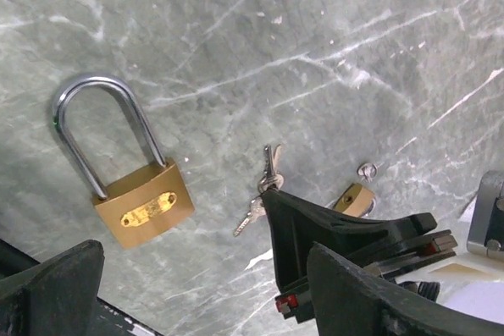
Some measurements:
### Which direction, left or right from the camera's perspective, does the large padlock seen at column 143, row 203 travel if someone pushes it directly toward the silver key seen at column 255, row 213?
right

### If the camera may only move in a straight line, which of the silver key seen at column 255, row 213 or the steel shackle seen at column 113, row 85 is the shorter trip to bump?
the steel shackle

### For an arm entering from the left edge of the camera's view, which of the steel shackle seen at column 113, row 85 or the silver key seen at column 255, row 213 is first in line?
the steel shackle

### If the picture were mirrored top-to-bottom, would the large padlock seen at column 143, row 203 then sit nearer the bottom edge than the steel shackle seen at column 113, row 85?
no

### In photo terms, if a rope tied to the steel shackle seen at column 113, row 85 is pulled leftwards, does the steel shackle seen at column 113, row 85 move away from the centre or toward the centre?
away from the centre

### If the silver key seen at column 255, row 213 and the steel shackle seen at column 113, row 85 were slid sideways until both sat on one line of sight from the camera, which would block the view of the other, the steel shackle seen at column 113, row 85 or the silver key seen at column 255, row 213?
the steel shackle

